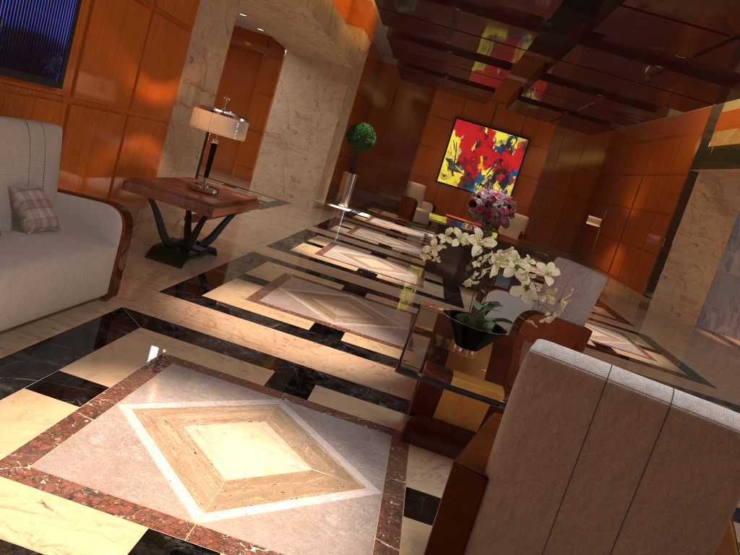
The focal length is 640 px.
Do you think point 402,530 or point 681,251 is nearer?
point 402,530

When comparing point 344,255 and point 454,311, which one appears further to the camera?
point 344,255

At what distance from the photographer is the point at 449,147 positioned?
653 inches

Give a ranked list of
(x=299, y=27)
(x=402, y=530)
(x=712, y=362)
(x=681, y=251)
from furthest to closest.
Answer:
(x=681, y=251), (x=299, y=27), (x=712, y=362), (x=402, y=530)

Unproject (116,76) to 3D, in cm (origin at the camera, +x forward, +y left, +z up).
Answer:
(457, 181, 125)

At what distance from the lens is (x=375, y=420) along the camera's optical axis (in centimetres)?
330

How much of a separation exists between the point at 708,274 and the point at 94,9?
1133 centimetres

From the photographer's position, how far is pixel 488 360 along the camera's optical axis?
317cm

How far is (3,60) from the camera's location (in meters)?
3.34

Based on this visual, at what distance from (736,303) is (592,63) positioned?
6316 mm

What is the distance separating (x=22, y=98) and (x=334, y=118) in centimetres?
878

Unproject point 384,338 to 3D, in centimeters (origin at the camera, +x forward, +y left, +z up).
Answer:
(486, -11, -66)

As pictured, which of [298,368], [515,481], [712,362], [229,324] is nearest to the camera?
[515,481]

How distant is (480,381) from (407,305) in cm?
350

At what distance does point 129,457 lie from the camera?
2.31m

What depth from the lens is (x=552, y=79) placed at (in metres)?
10.6

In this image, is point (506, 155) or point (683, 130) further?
point (506, 155)

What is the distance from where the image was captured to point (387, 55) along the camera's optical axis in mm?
18486

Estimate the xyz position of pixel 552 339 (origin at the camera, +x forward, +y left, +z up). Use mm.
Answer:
(4429, -1262, -605)

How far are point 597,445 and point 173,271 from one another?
157 inches

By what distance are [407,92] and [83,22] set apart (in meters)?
15.4

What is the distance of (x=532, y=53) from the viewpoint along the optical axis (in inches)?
505

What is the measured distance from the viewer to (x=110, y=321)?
11.7 feet
